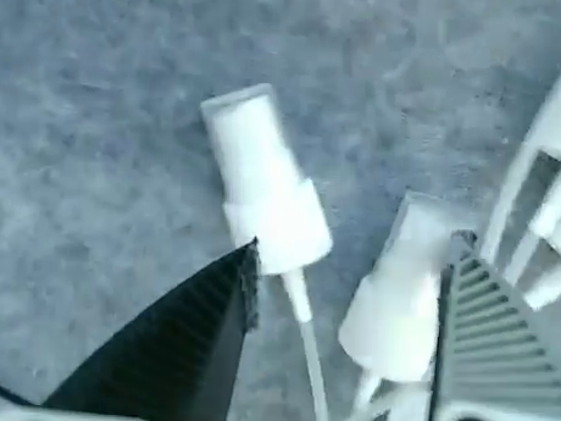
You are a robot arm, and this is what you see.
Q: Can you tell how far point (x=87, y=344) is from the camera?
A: around 15.6 centimetres
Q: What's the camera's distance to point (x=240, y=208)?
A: around 13.5 centimetres
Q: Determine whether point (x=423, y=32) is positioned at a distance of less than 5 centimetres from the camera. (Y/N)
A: N
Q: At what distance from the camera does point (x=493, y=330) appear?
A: around 9.7 centimetres
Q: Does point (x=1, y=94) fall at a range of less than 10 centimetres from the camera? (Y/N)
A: N
